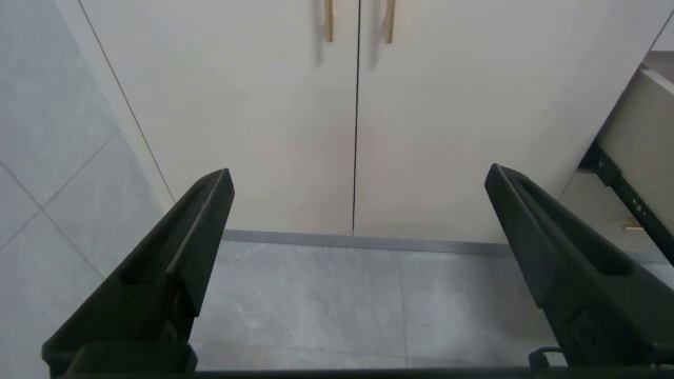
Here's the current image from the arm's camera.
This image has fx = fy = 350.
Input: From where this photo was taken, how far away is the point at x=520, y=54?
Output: About 49.8 cm
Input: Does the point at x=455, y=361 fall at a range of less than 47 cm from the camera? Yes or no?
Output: No
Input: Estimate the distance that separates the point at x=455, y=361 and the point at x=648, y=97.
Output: About 59.5 cm
